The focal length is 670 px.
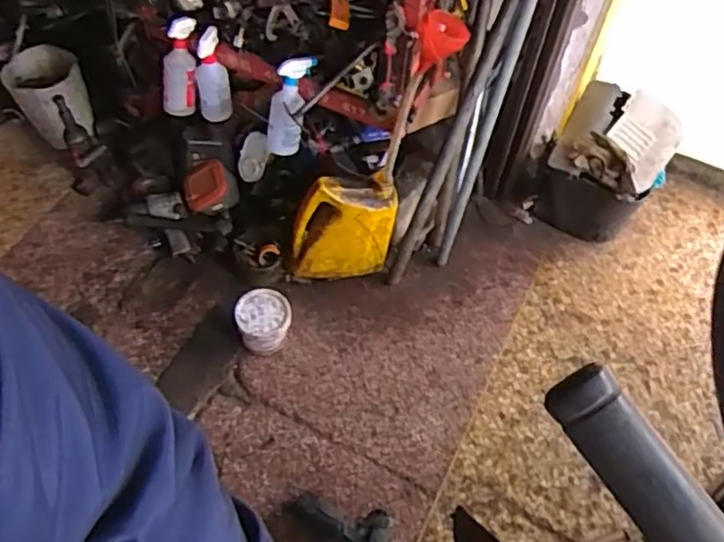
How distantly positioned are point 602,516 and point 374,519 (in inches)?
18.67

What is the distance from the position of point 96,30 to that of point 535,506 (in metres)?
1.582

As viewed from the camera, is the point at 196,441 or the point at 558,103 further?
the point at 558,103

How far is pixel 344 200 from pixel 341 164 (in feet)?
0.668

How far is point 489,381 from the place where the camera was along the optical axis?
1525 mm

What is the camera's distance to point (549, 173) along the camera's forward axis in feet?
5.404

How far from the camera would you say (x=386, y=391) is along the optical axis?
1509 millimetres

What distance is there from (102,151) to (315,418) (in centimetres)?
85.8

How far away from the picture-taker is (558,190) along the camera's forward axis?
1.663 metres

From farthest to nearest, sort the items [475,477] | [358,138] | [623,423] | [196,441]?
[358,138]
[475,477]
[196,441]
[623,423]

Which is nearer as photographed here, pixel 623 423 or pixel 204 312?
pixel 623 423

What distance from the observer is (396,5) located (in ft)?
3.718

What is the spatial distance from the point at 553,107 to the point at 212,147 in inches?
33.38

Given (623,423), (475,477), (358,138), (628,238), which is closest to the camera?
(623,423)

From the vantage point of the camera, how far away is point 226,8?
1.433m

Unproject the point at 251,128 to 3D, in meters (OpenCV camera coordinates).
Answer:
(-0.287, -0.371, 1.717)

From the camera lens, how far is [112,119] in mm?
1808

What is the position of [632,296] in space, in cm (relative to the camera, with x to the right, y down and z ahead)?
(68.8, 6.3, 170.2)

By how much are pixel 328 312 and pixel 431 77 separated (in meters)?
0.592

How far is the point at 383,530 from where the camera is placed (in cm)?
130.3

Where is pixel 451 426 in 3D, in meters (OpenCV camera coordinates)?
(0.197, 0.341, 1.472)

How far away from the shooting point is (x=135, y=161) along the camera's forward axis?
1.723m

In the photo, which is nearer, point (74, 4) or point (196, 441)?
point (196, 441)
